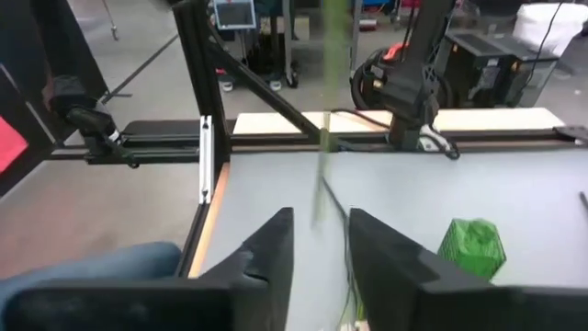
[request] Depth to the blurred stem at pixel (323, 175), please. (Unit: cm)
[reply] About 53.6 cm.
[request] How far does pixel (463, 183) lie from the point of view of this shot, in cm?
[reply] About 51.1 cm.
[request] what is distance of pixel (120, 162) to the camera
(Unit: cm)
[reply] About 59.4 cm.
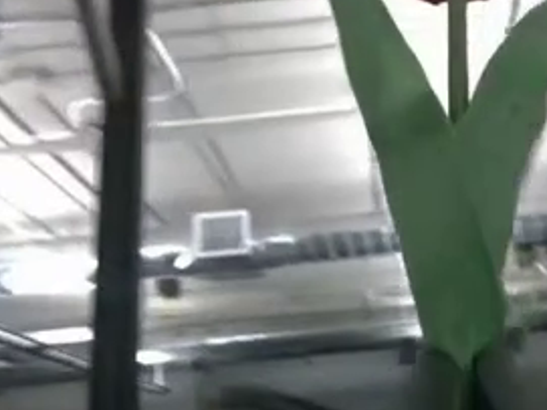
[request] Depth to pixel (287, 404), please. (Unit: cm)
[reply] About 472.8 cm.
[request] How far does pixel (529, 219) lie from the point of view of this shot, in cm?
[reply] About 410.9 cm.
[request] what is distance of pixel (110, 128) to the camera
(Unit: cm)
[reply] About 69.8 cm.
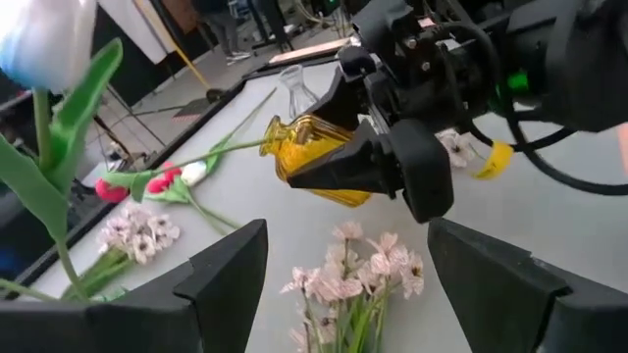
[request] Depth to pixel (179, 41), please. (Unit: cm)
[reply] About 535.4 cm.
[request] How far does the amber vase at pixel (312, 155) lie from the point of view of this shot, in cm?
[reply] About 24.2 cm.
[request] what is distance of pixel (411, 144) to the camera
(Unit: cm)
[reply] About 17.8 cm.
